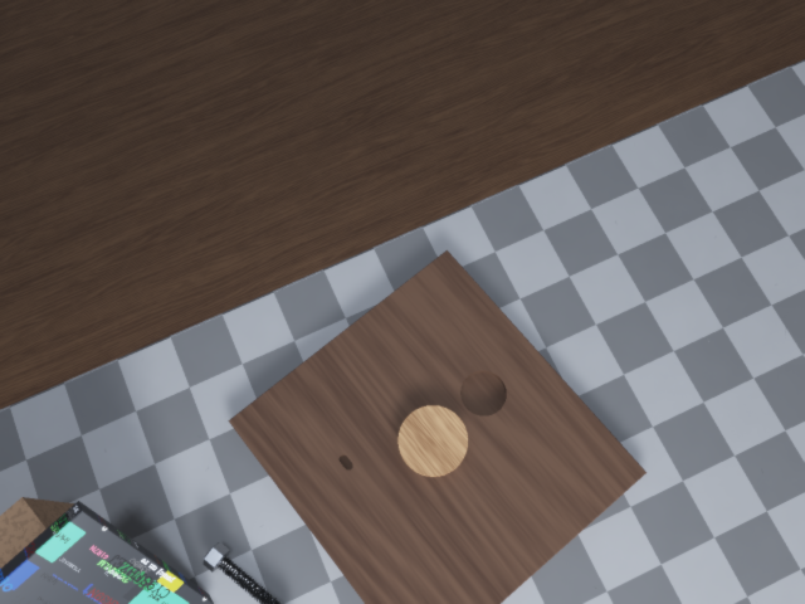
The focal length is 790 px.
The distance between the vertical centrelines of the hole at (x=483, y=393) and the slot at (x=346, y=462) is 108 mm.
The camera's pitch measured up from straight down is 17°.
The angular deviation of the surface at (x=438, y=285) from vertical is 90°.
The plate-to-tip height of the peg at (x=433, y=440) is 7 mm.
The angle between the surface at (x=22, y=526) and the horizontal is 0°.
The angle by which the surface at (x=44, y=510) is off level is 90°.
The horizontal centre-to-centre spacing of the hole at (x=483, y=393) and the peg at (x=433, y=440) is 50 mm.
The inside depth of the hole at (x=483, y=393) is 7 mm.
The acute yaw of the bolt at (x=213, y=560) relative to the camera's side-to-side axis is 37°.
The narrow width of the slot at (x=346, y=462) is 6 mm.
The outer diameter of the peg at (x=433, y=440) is 48 mm.
